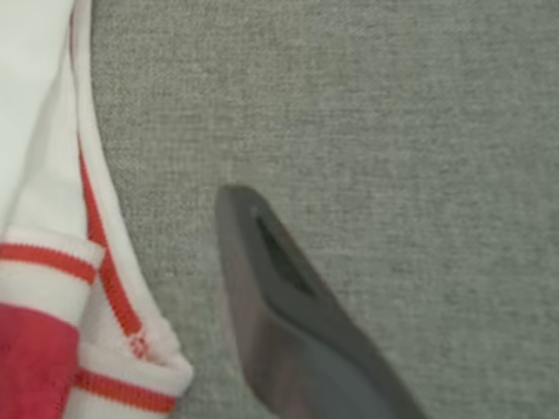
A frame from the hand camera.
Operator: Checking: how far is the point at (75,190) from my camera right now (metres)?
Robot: 0.127m.
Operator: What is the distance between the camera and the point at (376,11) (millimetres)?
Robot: 156mm.
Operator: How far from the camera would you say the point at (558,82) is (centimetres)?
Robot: 14.9cm.
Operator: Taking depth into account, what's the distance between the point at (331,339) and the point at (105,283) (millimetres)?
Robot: 51mm.
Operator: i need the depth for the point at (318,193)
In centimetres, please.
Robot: 13.4cm.
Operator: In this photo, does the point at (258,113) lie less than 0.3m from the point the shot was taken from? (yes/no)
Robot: Yes.
